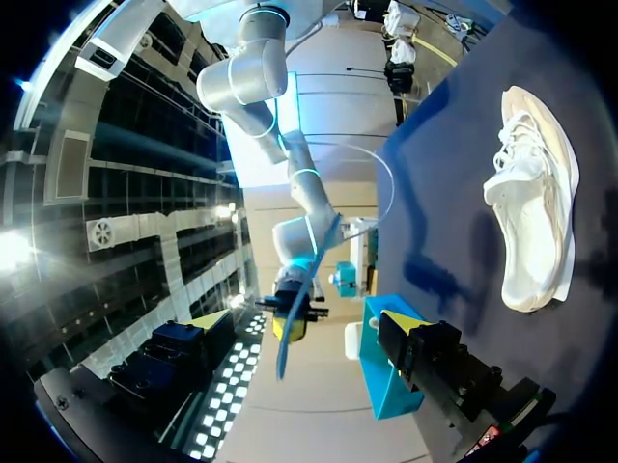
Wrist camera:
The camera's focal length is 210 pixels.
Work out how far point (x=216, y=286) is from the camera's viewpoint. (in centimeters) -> 581 cm
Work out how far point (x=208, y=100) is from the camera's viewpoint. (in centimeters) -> 31 cm
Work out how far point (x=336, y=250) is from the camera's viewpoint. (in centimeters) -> 245 cm
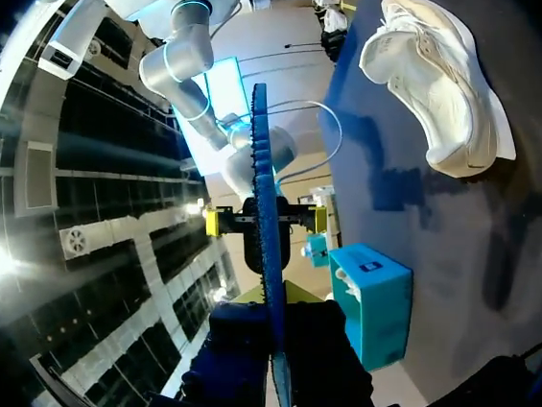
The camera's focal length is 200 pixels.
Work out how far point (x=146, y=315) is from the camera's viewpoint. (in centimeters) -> 355 cm
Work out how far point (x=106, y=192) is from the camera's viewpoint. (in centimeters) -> 334 cm
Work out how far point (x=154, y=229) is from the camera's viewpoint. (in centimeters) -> 461 cm
